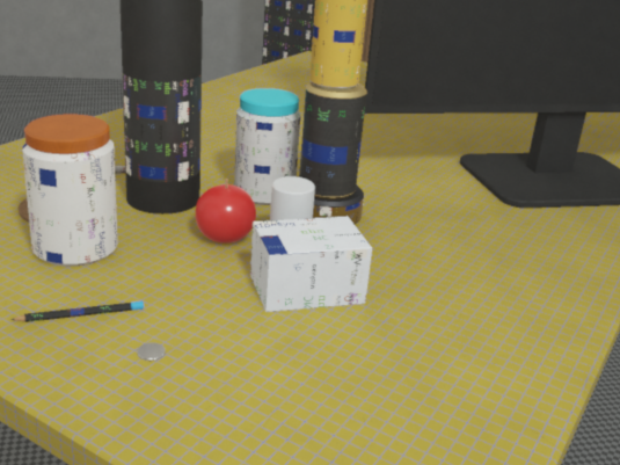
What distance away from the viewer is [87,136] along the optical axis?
0.672 meters

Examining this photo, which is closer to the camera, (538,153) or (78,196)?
(78,196)

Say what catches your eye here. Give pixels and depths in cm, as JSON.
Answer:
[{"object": "jar", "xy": [265, 140], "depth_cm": 84.3}, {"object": "can", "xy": [340, 20], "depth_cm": 74.3}, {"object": "monitor", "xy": [573, 37], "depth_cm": 93.2}]

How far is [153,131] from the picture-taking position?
0.796 meters

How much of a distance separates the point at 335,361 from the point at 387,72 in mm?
417

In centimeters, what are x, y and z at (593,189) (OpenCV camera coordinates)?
(36.7, -5.6, 98.2)

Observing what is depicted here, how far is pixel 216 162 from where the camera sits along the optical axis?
99.8cm

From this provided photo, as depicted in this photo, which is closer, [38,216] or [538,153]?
[38,216]

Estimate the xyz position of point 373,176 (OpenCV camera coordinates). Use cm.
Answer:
(8.5, -7.4, 99.4)

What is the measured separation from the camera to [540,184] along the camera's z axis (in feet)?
3.226

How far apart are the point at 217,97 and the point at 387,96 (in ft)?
1.474

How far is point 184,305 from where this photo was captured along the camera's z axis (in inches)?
26.49

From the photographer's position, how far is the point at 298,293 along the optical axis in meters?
0.675

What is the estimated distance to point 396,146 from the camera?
3.641ft

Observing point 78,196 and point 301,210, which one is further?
point 301,210

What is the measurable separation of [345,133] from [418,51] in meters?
0.177

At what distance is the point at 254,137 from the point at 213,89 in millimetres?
509

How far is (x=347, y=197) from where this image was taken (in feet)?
2.741
